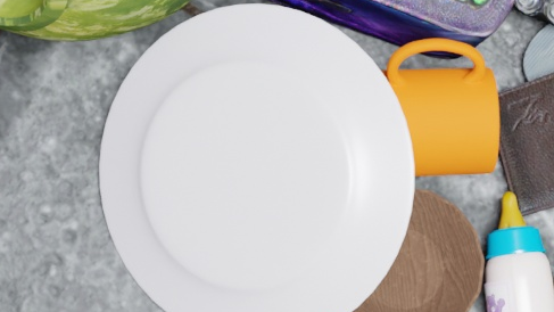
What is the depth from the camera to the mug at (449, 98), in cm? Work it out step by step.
Edges: (442, 38), (442, 176)
True size parallel to the image plane ~ 9.9 cm
Apparent size = 176 - 38 = 138 px
Focal length ~ 1040 px
Depth = focal length * true size / apparent size = 1040 * 9.9 / 138 = 74.6 cm
